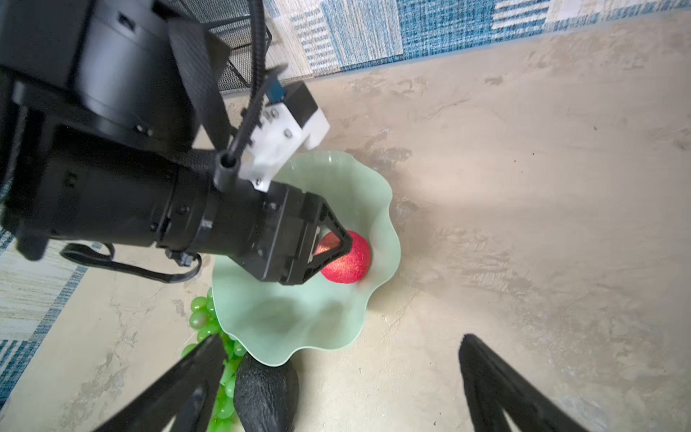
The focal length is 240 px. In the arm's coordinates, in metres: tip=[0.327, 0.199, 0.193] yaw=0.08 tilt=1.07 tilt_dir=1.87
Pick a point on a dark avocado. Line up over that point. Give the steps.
Dark avocado: at (267, 387)
Where the gripper would land: (407, 365)
Offset right in the picture ≈ -0.121 m
Offset up in the picture ≈ -0.016 m
Picture right, in the arm's axes = (cos(yaw), sin(yaw)) = (cos(0.08), sin(0.08)) = (0.997, 0.080)
Picture up, in the arm's axes = (-sin(yaw), cos(yaw)) = (-0.080, 0.997)
Move = offset right × picture right + offset up × picture up = -0.121 × (0.997, 0.080) + (-0.016) × (-0.080, 0.997) = (-0.119, -0.026) m
New position = tip + move = (0.327, 0.199) + (-0.119, -0.026) = (0.208, 0.173) m
Distance to move = √((-0.119)² + (-0.026)²) = 0.122 m
Already lined up (within 0.02 m)? 0.122 ≥ 0.02, so no
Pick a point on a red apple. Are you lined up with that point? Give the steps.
Red apple: at (346, 270)
Where the gripper would land: (407, 365)
Offset right in the picture ≈ -0.045 m
Offset up in the picture ≈ 0.080 m
Picture right, in the arm's axes = (cos(yaw), sin(yaw)) = (cos(0.08), sin(0.08)) = (0.997, 0.080)
Picture up, in the arm's axes = (-sin(yaw), cos(yaw)) = (-0.080, 0.997)
Move = offset right × picture right + offset up × picture up = -0.045 × (0.997, 0.080) + 0.080 × (-0.080, 0.997) = (-0.051, 0.076) m
New position = tip + move = (0.327, 0.199) + (-0.051, 0.076) = (0.276, 0.275) m
Distance to move = √((-0.051)² + 0.076²) = 0.092 m
Lined up (within 0.02 m)? 0.092 ≥ 0.02, so no
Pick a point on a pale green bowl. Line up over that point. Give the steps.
Pale green bowl: at (279, 320)
Where the gripper would land: (407, 365)
Offset right in the picture ≈ -0.133 m
Offset up in the picture ≈ 0.043 m
Picture right, in the arm's axes = (cos(yaw), sin(yaw)) = (cos(0.08), sin(0.08)) = (0.997, 0.080)
Picture up, in the arm's axes = (-sin(yaw), cos(yaw)) = (-0.080, 0.997)
Move = offset right × picture right + offset up × picture up = -0.133 × (0.997, 0.080) + 0.043 × (-0.080, 0.997) = (-0.136, 0.032) m
New position = tip + move = (0.327, 0.199) + (-0.136, 0.032) = (0.191, 0.231) m
Distance to move = √((-0.136)² + 0.032²) = 0.140 m
Already lined up (within 0.02 m)? 0.140 ≥ 0.02, so no
